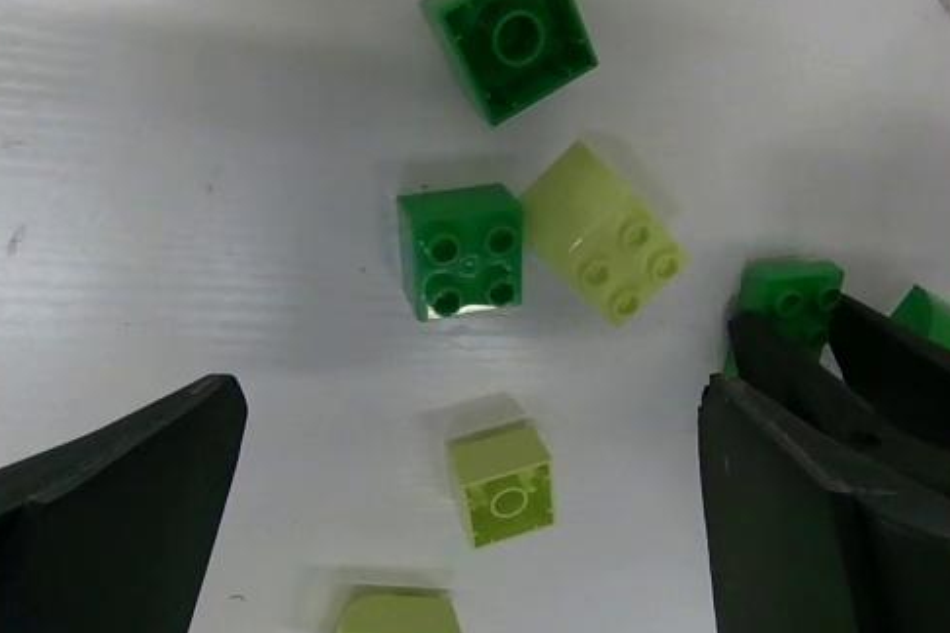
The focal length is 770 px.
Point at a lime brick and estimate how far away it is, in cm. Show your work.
Position in the image: (595, 231)
Edge pixels: (541, 178), (656, 292)
Size in pixels = √((656 - 541)² + (292 - 178)²) = 162 px
Actual size ≈ 5.0 cm
Distance from the camera = focal length × actual size / size in pixels = 770 × 5.0 / 162 = 23.8 cm
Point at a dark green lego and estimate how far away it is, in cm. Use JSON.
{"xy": [507, 22], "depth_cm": 18.8}
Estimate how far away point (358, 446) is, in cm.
25.6
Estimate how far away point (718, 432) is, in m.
0.135
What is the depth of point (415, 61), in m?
0.201
